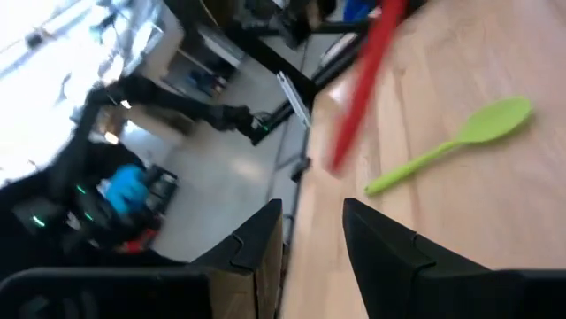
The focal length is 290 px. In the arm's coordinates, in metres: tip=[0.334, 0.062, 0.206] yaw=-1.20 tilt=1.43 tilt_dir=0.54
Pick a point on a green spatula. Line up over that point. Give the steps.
Green spatula: pixel (493, 120)
Spot straight below the gripper: below the picture
Gap right in the picture ≈ 0.093 m
Gap up in the picture ≈ 0.184 m
Picture right, in the arm's axes = (cos(yaw), sin(yaw)) = (cos(-1.20), sin(-1.20)) = (0.362, -0.932)
Picture up, in the arm's axes = (-sin(yaw), cos(yaw)) = (0.932, 0.362)
Move = gap right × picture right + gap up × picture up = 0.093 × (0.362, -0.932) + 0.184 × (0.932, 0.362) = (0.205, -0.020) m
Target = tip + move = (0.334, 0.062) + (0.205, -0.020) = (0.539, 0.042) m
Distance to move = √(0.205² + (-0.020)²) = 0.206 m
Lined up before moving (within 0.02 m)? 0.206 ≥ 0.02, so no
